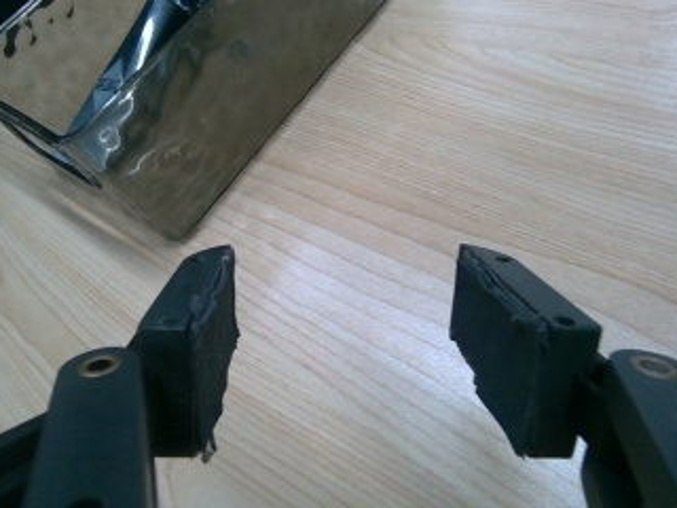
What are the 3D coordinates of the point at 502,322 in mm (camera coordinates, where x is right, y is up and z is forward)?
(28, -12, 82)

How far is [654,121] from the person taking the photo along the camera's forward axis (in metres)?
0.18

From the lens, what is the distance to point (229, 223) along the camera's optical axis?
0.22 meters

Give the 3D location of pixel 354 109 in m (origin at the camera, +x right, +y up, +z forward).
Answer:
(0.008, 0.074, 0.236)

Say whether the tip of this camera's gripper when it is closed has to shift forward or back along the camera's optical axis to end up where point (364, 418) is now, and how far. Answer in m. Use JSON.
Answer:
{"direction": "forward", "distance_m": 0.044}

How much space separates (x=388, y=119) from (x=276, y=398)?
14.0 centimetres

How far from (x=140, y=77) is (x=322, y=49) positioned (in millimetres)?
107

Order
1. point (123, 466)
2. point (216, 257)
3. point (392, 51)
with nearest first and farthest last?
point (123, 466)
point (216, 257)
point (392, 51)

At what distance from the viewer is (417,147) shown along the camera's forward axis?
21.1cm

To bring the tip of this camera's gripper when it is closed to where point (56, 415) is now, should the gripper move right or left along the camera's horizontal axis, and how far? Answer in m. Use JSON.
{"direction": "left", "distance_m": 0.037}

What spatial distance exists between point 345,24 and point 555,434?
241mm

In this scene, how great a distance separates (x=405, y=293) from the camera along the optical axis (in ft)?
0.58

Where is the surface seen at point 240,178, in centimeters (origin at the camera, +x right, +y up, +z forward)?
(-5.1, 3.9, 23.5)

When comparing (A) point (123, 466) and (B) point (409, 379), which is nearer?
(A) point (123, 466)

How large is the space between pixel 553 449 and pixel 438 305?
0.09m

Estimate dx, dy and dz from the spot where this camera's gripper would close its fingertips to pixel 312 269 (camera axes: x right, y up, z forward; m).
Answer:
(-0.012, 0.002, 0.081)

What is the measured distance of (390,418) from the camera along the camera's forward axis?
15.4 cm

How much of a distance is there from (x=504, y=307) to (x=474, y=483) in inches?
3.27

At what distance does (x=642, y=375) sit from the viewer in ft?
0.22

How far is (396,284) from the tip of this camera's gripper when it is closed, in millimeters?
70

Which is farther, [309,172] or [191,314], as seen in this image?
[309,172]

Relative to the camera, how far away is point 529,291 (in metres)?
0.08

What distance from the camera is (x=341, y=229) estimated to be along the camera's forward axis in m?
0.20

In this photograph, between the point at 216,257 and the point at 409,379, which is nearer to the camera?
the point at 216,257

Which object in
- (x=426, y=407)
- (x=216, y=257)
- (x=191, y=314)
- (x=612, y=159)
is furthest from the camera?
(x=612, y=159)

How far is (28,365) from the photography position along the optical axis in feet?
0.70

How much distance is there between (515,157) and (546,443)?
14.1cm
